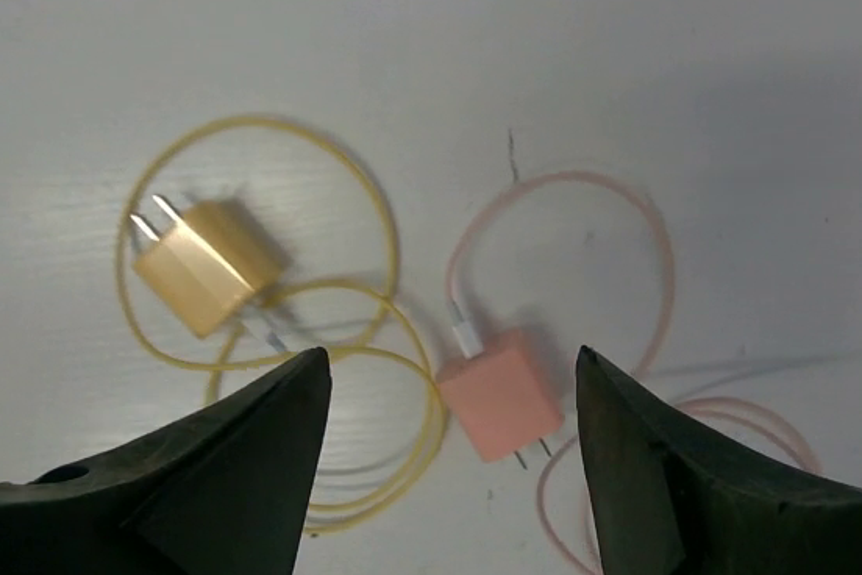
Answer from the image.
Hit the yellow plug at (x=206, y=269) sideways toward the nearest side edge of the frame. Which way is that, right or left?
=> left
If an outpainting tool extended the scene outward past the yellow plug at (x=206, y=269), away from the pink plug at (x=498, y=399), which border would grow, right or left?
=> left
Rotating the picture 90 degrees counterclockwise, which would sit farther left, the pink plug at (x=498, y=399) or the yellow plug at (x=206, y=269)?
=> the yellow plug
